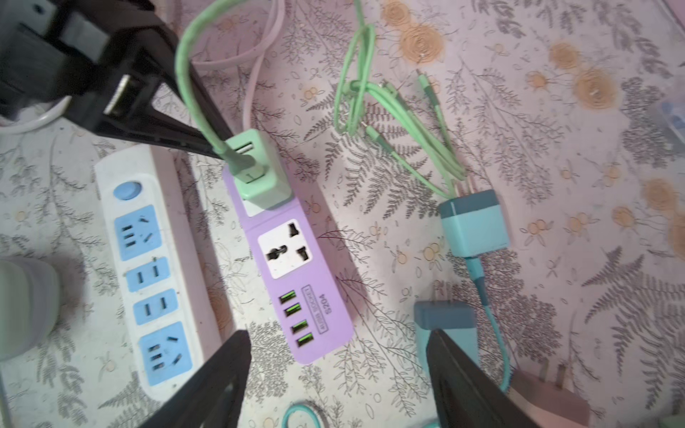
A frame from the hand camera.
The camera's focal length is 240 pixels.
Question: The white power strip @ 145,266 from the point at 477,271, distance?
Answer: 26.3 centimeters

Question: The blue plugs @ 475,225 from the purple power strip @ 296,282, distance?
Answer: 14.5 centimeters

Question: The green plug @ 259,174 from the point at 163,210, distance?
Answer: 11.0 centimeters

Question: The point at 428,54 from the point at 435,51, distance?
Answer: 0.8 centimeters

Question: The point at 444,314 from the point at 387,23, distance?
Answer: 26.5 centimeters

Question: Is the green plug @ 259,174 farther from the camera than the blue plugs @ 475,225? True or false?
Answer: false

